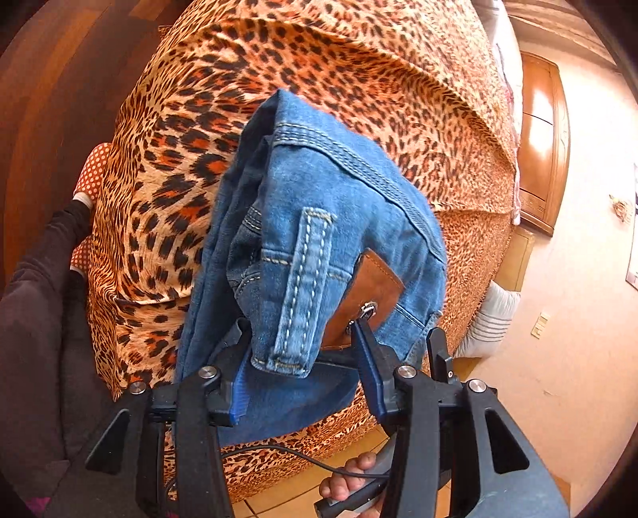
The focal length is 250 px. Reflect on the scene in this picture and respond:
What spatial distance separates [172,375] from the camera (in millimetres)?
148

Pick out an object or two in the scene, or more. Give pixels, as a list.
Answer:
- orange-and-black leopard-print bedspread [359, 88]
